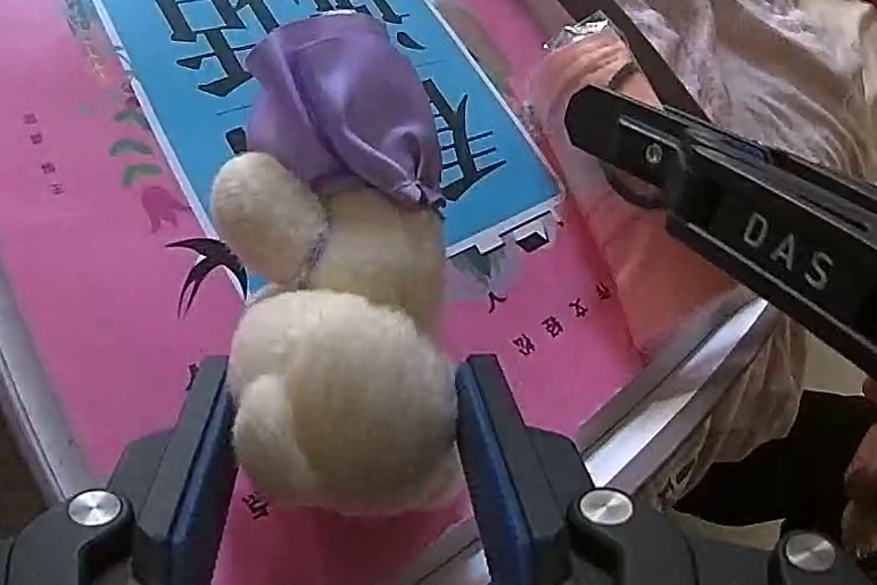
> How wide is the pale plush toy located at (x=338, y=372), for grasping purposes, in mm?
35
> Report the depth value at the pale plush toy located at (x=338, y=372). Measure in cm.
10.3
